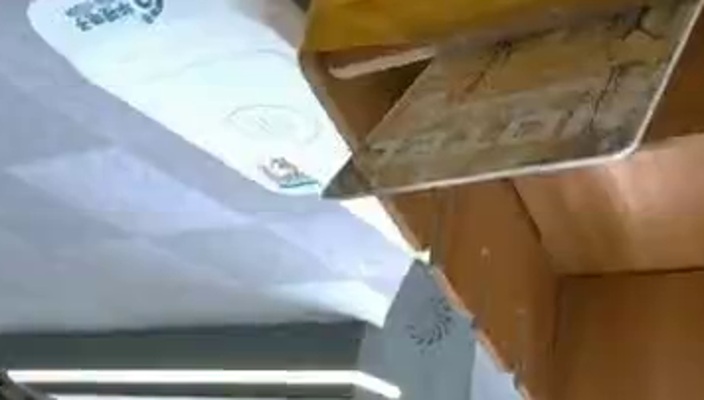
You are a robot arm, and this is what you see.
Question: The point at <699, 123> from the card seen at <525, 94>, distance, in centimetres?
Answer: 4.4 centimeters.

